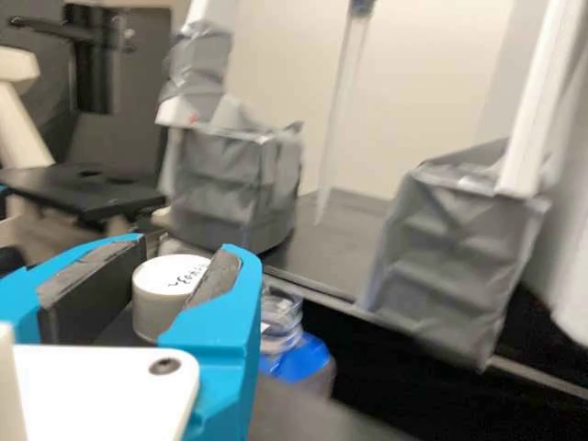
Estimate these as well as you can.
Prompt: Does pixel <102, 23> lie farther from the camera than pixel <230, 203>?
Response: Yes

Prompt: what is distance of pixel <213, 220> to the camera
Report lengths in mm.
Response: Depth: 368 millimeters.

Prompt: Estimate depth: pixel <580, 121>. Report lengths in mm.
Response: 275 millimeters, roughly.

